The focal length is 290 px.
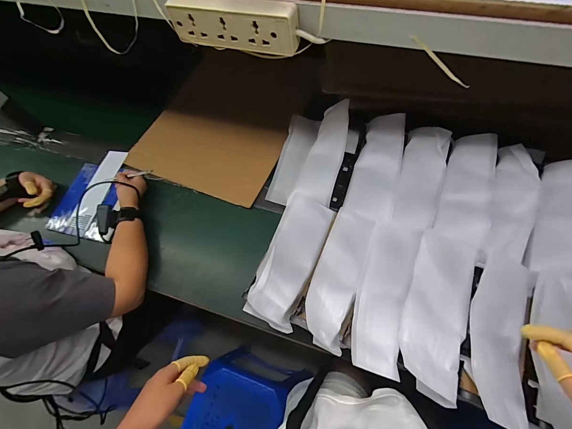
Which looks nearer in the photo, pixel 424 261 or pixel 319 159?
pixel 424 261

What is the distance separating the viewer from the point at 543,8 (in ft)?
0.859

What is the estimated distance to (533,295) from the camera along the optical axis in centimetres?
45.7

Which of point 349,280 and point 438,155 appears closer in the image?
point 349,280

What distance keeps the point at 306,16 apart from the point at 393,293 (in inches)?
16.73

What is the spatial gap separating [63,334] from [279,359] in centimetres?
84.4

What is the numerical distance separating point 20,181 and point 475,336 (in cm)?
109.5

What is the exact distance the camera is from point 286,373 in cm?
111.1

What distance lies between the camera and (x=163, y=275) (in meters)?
0.715

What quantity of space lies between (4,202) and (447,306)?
3.854 ft

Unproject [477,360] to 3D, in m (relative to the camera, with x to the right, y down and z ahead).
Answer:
(0.269, 0.206, 0.399)

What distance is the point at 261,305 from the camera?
46.7cm

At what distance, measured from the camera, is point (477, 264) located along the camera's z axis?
0.496 meters

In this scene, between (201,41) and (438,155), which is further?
(438,155)

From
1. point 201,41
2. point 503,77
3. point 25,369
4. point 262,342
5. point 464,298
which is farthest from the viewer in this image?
point 262,342

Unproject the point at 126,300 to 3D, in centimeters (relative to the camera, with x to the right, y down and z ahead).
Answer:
(-34.1, 18.5, 64.0)

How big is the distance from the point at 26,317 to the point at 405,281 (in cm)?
76.1

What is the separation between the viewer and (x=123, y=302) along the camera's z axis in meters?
0.635

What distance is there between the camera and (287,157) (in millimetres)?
733

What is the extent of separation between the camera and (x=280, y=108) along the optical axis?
90.7 cm

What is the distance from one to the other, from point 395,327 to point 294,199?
29.8 cm

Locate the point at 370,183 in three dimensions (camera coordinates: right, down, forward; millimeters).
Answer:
(180, -67, 605)

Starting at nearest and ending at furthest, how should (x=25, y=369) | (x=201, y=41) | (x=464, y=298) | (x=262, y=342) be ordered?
(x=201, y=41), (x=464, y=298), (x=25, y=369), (x=262, y=342)
